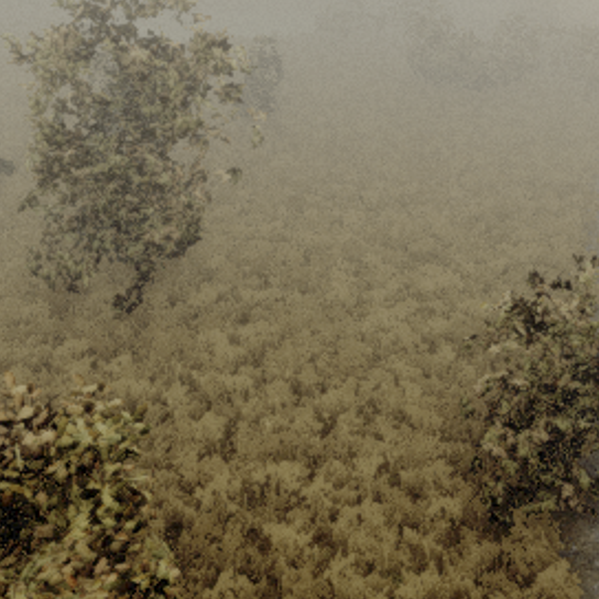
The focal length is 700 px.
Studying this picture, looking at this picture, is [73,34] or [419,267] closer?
[73,34]

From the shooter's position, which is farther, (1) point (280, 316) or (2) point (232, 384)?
(1) point (280, 316)

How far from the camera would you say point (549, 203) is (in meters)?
20.4

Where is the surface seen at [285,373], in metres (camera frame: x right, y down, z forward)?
(-0.18, 1.25, 13.02)

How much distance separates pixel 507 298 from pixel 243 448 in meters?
4.46

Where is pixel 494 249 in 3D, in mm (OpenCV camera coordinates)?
(5227, -1330, 18267)

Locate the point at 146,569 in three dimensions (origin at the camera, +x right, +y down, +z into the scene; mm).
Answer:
(-1318, 2393, 7126)

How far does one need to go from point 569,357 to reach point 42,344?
9453 millimetres

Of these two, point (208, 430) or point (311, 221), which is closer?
point (208, 430)

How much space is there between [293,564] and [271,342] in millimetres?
5080

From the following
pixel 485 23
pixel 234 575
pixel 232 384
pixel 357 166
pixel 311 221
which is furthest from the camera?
pixel 485 23

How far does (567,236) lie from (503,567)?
11.5m

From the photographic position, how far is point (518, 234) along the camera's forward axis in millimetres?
18480

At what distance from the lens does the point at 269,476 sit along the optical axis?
10.7 m

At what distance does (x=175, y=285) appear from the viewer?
16.4 m

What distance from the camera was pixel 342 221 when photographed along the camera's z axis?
19904 mm

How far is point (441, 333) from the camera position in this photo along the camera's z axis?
14204 millimetres

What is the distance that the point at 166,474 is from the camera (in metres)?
10.9

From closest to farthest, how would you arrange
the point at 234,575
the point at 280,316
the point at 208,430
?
the point at 234,575 < the point at 208,430 < the point at 280,316

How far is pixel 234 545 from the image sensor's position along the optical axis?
9442 millimetres

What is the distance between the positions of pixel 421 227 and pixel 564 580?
11.1 m
